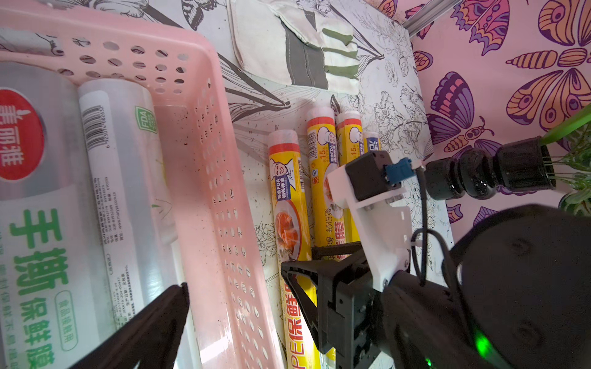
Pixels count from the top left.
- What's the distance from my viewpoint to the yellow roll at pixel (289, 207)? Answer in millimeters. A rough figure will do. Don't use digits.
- Two hundred thirty-six millimetres
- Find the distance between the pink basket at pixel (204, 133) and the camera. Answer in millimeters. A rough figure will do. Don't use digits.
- One hundred ninety-seven millimetres
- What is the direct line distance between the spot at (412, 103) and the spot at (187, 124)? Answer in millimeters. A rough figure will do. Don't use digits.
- Five hundred thirty-four millimetres
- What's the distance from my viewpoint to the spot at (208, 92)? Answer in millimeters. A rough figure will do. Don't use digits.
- One hundred seventy-three millimetres
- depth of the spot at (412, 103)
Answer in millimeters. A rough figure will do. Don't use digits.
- Five hundred twenty millimetres
